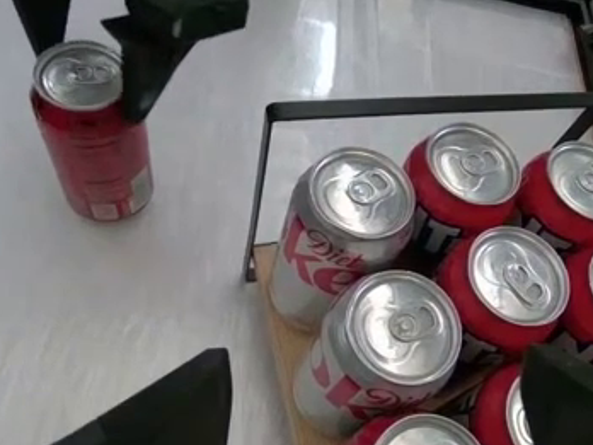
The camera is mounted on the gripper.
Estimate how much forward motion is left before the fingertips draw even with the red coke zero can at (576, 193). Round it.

Around 21 cm to go.

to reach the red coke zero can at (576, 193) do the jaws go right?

Yes.

